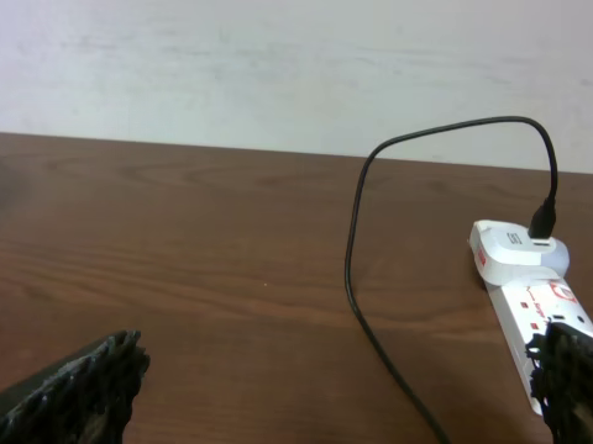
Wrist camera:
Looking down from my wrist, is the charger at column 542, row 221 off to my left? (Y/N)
N
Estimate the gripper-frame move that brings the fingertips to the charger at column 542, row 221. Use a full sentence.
Move 17.9 cm to the right, 7.0 cm down and 23.6 cm forward.
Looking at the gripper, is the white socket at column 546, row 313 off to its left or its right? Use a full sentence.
The white socket at column 546, row 313 lies to the gripper's right.
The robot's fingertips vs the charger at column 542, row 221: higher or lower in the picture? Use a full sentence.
The robot's fingertips are lower in the picture.
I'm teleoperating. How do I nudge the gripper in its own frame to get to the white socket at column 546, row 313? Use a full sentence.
Move the gripper 15.8 cm to the right, 11.3 cm down and 16.7 cm forward.
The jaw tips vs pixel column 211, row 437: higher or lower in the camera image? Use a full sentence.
The jaw tips are higher in the camera image.
